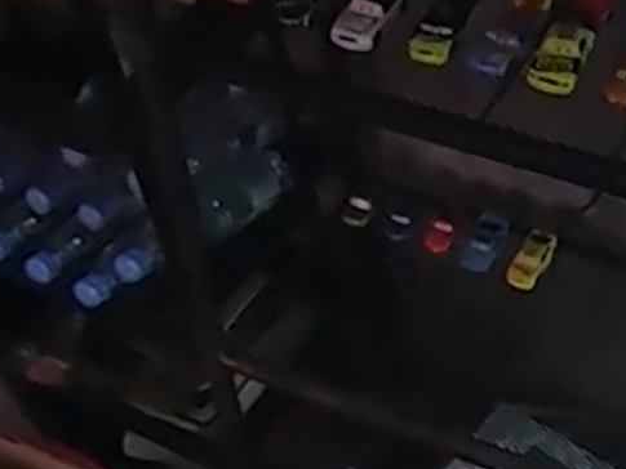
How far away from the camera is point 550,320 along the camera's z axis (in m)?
1.17

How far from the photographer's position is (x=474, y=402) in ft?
4.16

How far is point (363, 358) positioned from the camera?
4.142 ft

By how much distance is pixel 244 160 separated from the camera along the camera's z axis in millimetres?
1146

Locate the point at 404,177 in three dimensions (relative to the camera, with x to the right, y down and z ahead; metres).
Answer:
(0.113, -0.069, 1.171)

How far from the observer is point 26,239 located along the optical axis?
1.16 meters

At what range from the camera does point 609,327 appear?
1148 millimetres

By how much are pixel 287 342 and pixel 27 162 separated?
1.424ft

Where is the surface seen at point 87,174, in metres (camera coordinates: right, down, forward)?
(-0.230, -0.069, 1.143)

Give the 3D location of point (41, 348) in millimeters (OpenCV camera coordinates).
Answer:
(-348, 150, 1485)

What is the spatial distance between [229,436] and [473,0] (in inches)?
32.09

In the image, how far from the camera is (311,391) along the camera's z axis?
108.0cm

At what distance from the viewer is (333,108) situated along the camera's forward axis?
105.2 centimetres

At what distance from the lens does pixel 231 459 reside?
141.0 cm

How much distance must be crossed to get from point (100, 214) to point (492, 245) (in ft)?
1.40
